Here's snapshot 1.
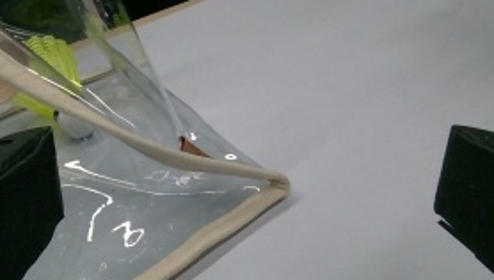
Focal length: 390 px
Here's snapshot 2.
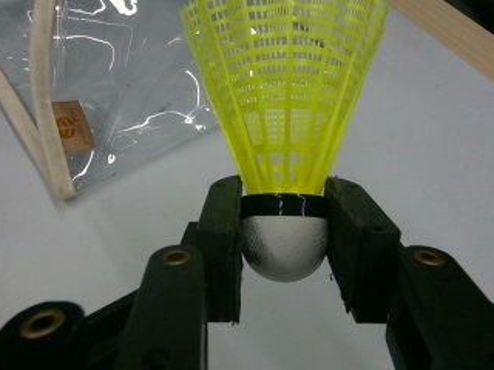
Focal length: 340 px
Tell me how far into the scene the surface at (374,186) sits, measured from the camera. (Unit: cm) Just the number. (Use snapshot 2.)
23.2
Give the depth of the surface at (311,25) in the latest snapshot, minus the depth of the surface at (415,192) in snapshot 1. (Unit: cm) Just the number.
-12.6
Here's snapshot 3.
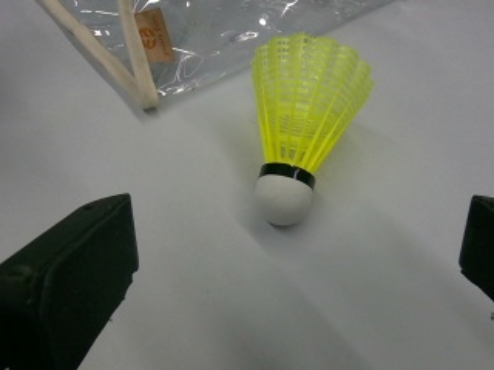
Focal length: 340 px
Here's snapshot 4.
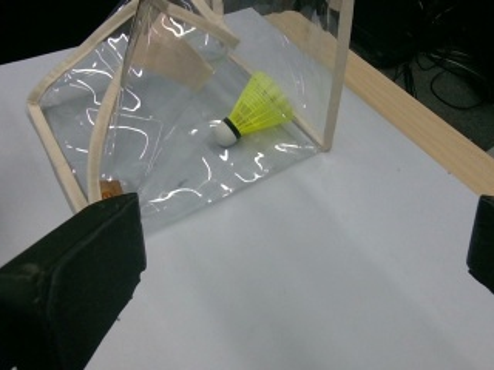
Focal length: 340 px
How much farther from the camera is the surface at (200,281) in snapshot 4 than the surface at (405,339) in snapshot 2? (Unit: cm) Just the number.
21.2
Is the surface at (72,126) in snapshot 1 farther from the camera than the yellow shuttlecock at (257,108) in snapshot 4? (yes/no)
no
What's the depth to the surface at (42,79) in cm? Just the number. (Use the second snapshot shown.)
19.4
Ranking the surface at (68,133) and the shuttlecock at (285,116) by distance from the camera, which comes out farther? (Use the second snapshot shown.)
surface at (68,133)
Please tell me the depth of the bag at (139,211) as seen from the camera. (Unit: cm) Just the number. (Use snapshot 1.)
20.6
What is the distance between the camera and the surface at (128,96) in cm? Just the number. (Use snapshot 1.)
31.7
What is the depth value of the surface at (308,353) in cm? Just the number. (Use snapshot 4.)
24.5
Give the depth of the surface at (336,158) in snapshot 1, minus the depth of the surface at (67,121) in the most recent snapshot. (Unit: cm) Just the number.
-14.5
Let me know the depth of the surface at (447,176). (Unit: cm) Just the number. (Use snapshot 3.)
17.5
